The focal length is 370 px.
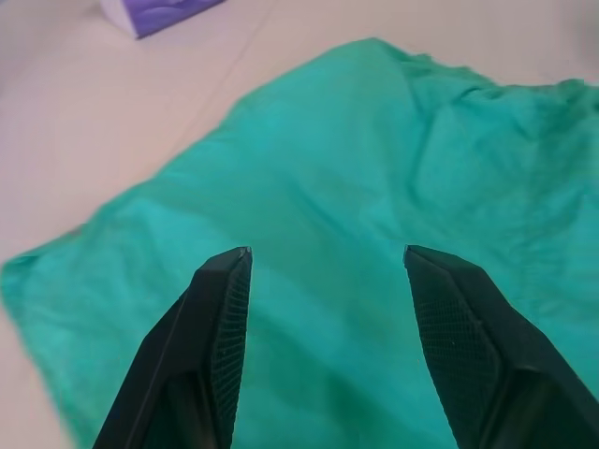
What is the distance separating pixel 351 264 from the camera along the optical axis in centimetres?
18.0

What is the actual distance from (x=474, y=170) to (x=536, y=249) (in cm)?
6.2

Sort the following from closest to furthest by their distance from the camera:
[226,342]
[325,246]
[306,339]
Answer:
[226,342]
[306,339]
[325,246]

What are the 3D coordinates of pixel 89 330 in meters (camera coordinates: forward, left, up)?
(0.163, 0.095, -0.047)

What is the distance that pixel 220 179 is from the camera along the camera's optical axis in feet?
0.740

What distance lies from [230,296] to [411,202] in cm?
15.3

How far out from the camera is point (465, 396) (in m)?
0.070

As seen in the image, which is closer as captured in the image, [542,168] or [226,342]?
[226,342]

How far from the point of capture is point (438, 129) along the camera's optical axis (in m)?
0.221

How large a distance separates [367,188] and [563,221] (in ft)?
0.308

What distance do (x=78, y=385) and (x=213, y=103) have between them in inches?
8.73

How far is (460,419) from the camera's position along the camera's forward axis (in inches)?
2.82

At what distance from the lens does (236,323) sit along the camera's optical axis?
0.261 feet

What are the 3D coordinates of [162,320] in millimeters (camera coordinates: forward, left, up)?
(72, 27, -18)

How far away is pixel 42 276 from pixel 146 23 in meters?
0.278

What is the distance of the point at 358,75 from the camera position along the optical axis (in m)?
0.235

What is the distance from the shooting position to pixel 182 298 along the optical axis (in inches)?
3.02

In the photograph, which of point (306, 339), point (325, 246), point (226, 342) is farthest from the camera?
point (325, 246)

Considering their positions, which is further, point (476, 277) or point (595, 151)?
point (595, 151)

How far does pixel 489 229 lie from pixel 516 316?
0.445 feet

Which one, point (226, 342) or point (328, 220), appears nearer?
point (226, 342)

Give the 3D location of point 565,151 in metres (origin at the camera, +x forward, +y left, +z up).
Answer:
(0.189, -0.138, 0.040)

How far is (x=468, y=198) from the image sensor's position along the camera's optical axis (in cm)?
20.4
